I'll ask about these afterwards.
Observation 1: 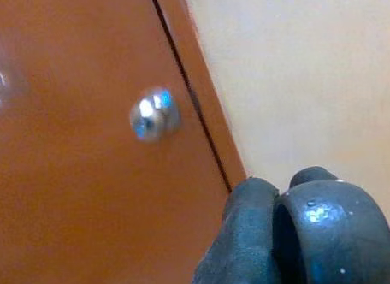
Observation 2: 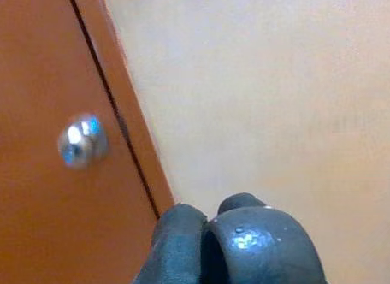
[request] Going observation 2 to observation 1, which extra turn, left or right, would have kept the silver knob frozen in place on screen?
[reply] right
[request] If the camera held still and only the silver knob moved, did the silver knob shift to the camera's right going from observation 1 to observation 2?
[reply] no
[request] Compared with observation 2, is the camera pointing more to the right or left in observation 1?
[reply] left
